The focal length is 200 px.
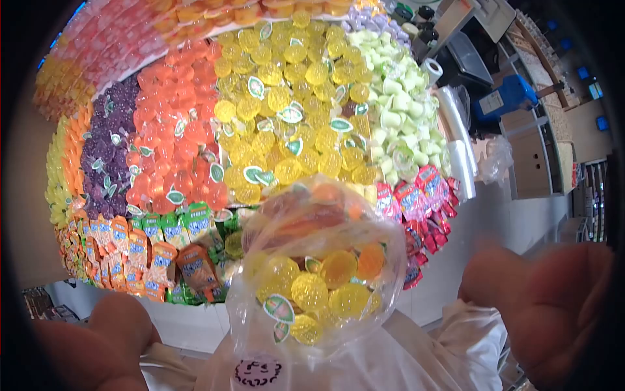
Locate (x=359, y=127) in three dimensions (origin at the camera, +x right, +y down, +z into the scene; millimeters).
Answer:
(92, -150, 388)

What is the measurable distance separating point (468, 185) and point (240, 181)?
697 millimetres

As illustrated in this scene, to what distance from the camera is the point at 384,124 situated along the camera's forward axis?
0.39 m

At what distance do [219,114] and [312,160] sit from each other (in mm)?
203

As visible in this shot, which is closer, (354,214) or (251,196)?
(354,214)

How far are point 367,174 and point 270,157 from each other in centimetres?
19.4

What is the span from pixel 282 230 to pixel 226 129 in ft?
0.79

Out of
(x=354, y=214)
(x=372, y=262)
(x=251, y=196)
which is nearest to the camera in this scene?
(x=372, y=262)

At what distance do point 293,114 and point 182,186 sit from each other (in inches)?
10.69

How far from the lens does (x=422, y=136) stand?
1.364 feet

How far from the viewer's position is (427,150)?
16.49 inches

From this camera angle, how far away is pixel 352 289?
0.22 metres

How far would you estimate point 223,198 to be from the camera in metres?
0.35

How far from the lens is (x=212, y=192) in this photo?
0.34 m

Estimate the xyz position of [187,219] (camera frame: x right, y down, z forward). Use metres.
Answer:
(-0.264, 0.041, 0.355)

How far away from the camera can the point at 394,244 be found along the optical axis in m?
0.24

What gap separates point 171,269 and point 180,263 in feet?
0.10

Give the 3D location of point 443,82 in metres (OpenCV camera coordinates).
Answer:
(0.562, -0.514, 0.630)

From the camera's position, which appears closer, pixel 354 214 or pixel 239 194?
pixel 354 214

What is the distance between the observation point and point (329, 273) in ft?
0.82

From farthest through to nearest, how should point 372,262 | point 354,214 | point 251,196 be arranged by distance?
point 251,196
point 354,214
point 372,262

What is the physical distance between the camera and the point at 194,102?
1.157 ft
